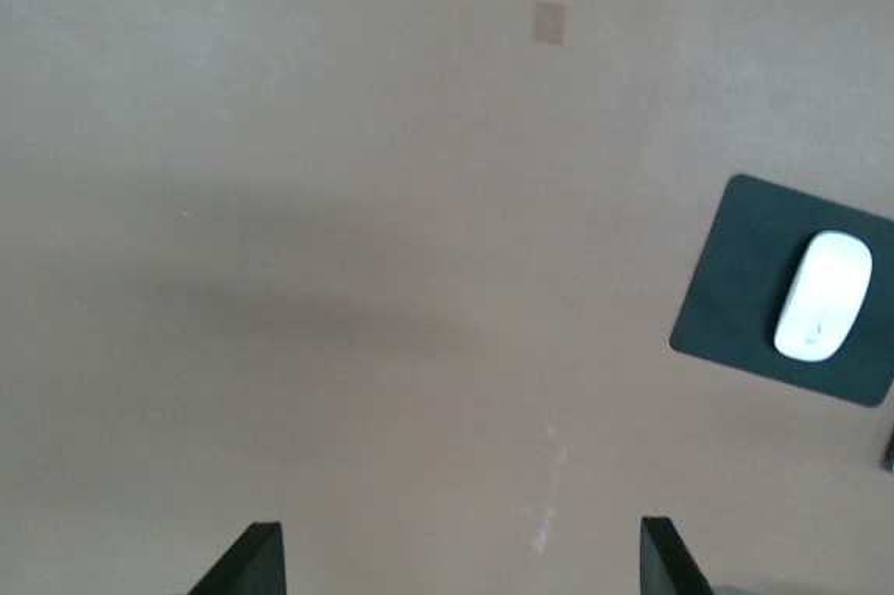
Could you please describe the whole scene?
The photo looks down on a plain, beige-brown surface with soft shadows and some pale scuff marks. On the right, a white computer mouse rests on a dark mouse pad, with a small dark object partly visible at the edge below it. The two dark gripper fingertips show at the bottom of the view, and nothing is between them.
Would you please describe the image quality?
Slightly soft and grainy
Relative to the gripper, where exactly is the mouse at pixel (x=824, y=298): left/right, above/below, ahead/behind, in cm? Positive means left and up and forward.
-27.9, 3.6, 34.3
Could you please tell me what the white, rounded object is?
A computer mouse
